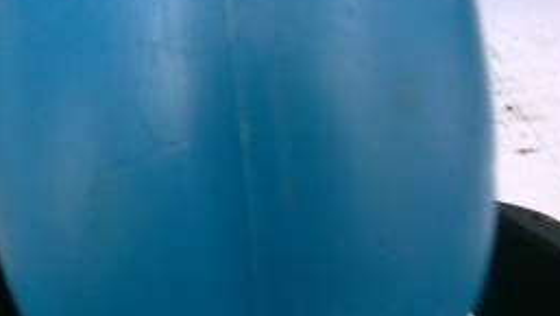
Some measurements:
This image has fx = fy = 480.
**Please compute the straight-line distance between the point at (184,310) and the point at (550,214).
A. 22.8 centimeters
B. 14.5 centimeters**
A.

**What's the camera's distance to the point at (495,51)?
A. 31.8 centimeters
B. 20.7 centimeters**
A.

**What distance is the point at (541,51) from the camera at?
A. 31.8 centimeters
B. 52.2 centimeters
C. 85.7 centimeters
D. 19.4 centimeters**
A.

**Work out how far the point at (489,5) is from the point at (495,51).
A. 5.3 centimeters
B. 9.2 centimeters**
A.

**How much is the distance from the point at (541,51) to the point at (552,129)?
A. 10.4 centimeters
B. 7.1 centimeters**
B.

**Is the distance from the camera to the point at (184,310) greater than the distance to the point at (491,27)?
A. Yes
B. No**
B.

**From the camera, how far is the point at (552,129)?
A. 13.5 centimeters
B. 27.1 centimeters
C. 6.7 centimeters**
B.

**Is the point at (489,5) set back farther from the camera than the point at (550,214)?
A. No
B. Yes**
B.

